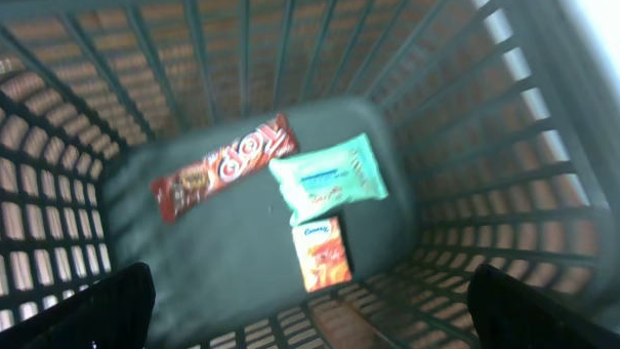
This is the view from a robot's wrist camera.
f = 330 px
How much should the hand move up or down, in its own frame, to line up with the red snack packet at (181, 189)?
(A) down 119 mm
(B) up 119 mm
(A) down 119 mm
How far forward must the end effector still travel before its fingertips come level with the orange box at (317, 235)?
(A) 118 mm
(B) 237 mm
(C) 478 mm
(B) 237 mm
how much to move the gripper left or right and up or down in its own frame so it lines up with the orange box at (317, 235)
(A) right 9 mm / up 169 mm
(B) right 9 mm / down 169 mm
(B) right 9 mm / down 169 mm
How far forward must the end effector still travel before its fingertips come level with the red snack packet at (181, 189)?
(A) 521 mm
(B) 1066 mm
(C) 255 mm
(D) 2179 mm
(C) 255 mm
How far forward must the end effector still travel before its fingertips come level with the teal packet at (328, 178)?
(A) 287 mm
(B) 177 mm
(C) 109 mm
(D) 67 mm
(A) 287 mm
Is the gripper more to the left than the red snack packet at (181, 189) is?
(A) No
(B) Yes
(A) No
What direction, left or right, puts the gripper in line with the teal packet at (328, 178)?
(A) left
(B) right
(B) right
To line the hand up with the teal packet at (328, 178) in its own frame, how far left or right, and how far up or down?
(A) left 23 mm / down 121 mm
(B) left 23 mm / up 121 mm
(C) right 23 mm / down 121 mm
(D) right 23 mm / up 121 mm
(C) right 23 mm / down 121 mm
